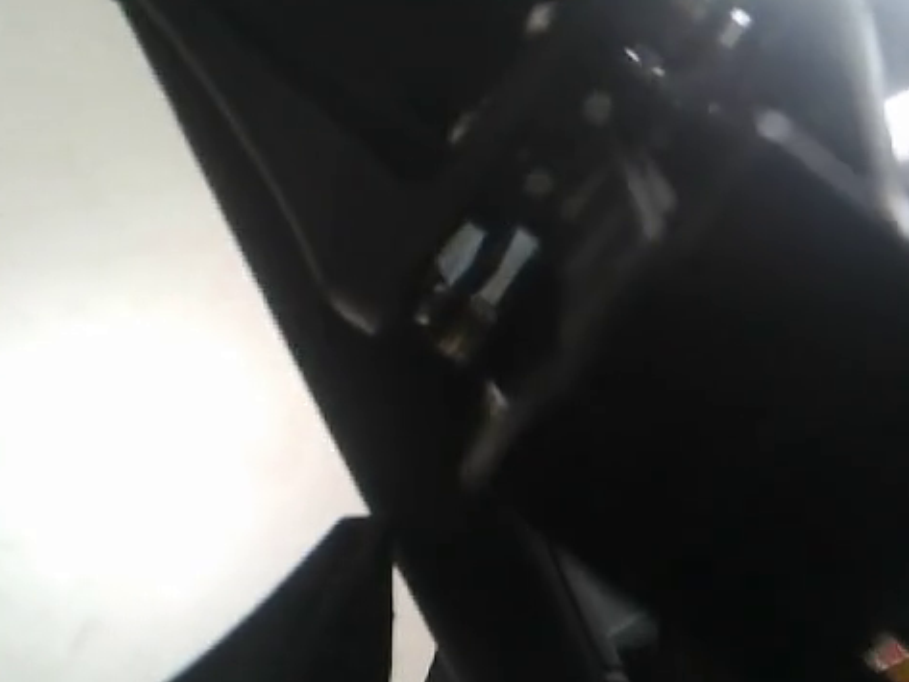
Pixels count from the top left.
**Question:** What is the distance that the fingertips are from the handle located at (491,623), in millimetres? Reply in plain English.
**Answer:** The gap between the jaw tips and the handle located at (491,623) is about 15 mm.

